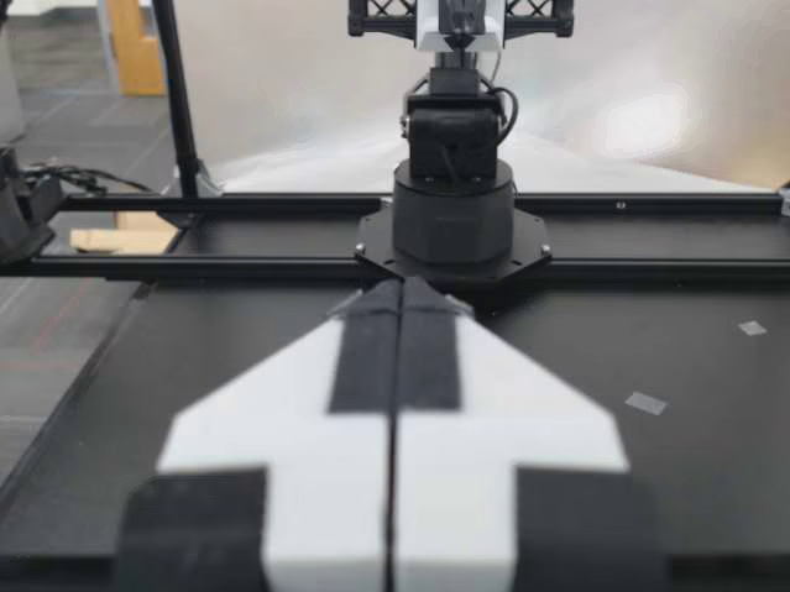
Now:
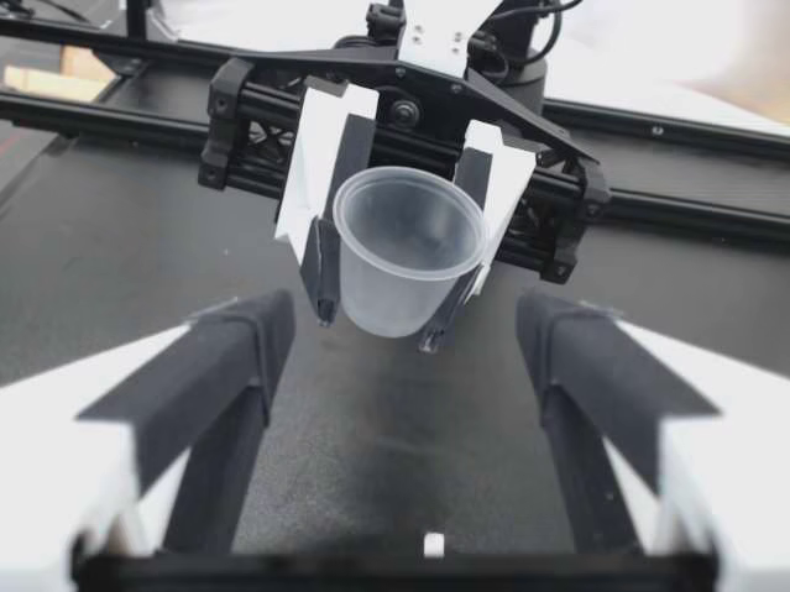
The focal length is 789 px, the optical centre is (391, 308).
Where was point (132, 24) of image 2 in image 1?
[186, 187]
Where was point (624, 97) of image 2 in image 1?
[593, 181]
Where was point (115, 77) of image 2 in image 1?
[178, 230]
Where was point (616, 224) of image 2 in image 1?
[590, 287]
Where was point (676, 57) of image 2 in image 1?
[631, 142]
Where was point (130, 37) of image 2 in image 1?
[185, 197]
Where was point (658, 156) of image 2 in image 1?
[624, 226]
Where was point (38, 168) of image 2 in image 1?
[131, 310]
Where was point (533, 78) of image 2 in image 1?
[503, 183]
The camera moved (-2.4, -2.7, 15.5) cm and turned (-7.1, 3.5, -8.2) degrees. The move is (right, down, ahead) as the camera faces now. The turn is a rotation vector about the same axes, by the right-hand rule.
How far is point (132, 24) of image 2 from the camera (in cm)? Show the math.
Match in image 1: (186, 187)
Lens distortion: small
Without the rotation = (186, 187) rotated by (7.1, -3.5, 8.2) degrees = (154, 48)
Parallax in y = 48 - 24 = 24 px
Pixels from centre = 48 - 308 = -260 px
Depth = (focal length · move down - pixels from centre · move ahead) / parallax = (789 · (-2.7) - (-260) · 15.5) / 24 = (-2130.3 - (-4030)) / 24 = 1899.7 / 24 = 79.2 cm
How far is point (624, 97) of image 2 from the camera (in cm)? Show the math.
Match in image 1: (593, 181)
Lens distortion: small
Without the rotation = (593, 181) rotated by (7.1, -3.5, 8.2) degrees = (570, 108)
Parallax in x = 570 - 624 = -54 px
Pixels from centre = 570 - 391 = 179 px
Depth = (focal length · move right - pixels from centre · move ahead) / parallax = (789 · (-2.4) - 179 · 15.5) / (-54) = (-1893.6 - 2774.5) / (-54) = -4668.1 / (-54) = 86.4 cm
